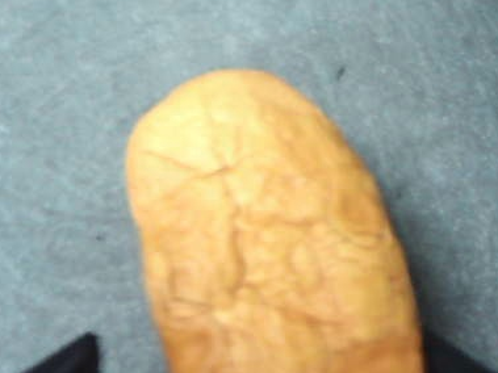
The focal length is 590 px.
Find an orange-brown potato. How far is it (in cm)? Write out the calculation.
Position in the image: (276, 289)
Endpoints: (158, 325), (403, 256)
Size in the image = √((403 - 158)² + (325 - 256)²) = 255 px
Actual size ≈ 4.7 cm
Distance = focal length × actual size / size in the image = 590 × 4.7 / 255 = 10.9 cm
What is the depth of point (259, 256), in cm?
10.6
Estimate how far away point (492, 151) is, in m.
0.16
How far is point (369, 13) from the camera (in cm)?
17.5
